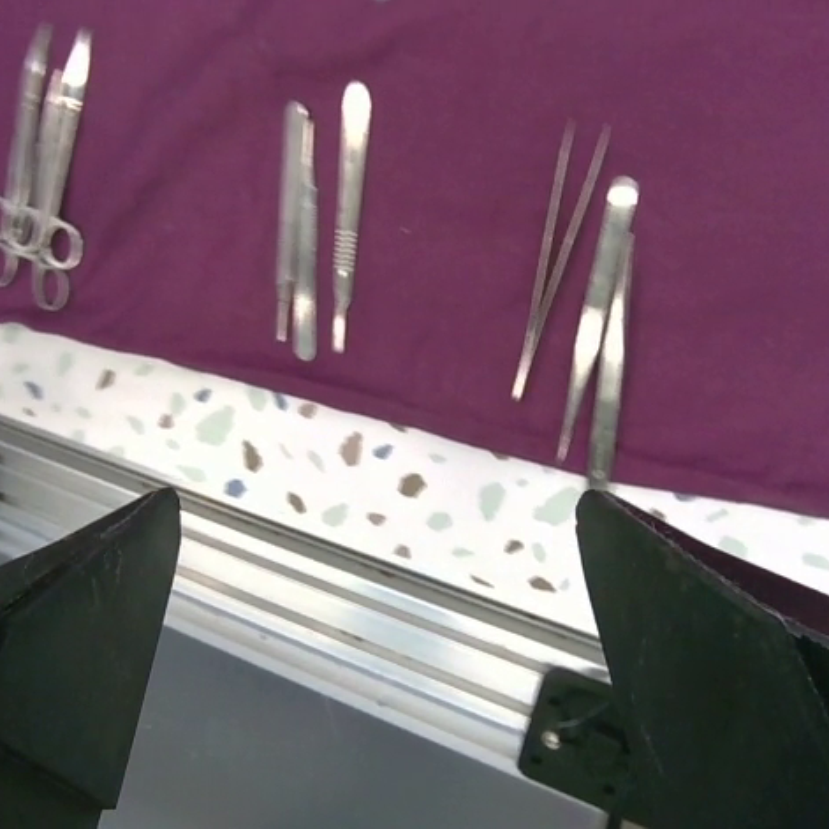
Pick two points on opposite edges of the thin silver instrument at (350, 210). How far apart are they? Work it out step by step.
True size ≈ 13.5 cm
Edges: (342, 351), (358, 82)
Size in pixels = sqrt((358 - 342)^2 + (351 - 82)^2) = 269 px
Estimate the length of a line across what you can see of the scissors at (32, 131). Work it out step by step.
True size ≈ 13.4 cm
Edges: (27, 260), (37, 30)
Size in pixels = sqrt((37 - 27)^2 + (260 - 30)^2) = 230 px
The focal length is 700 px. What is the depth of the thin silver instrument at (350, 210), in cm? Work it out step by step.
Distance from the camera = focal length * true size / size in pixels = 700 * 13.5 / 269 = 35.1 cm
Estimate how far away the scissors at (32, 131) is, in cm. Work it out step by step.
Distance from the camera = focal length * true size / size in pixels = 700 * 13.4 / 230 = 40.8 cm
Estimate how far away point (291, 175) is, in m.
0.365
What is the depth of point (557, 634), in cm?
37.5
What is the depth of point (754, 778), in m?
0.079
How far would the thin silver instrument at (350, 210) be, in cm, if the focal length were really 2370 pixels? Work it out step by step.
Distance from the camera = focal length * true size / size in pixels = 2370 * 13.5 / 269 = 118.9 cm
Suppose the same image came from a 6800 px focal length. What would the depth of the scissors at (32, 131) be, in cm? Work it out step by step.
Distance from the camera = focal length * true size / size in pixels = 6800 * 13.4 / 230 = 396.2 cm
